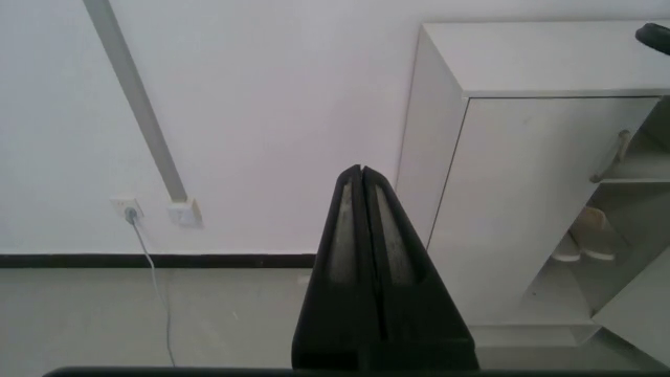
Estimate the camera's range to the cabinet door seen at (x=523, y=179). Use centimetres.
55.7cm
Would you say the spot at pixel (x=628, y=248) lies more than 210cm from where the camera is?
no
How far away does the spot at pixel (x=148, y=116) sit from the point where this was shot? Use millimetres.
811mm
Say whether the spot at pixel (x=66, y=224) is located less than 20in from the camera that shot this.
no
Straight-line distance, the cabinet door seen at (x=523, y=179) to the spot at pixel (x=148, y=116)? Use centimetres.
80.6cm
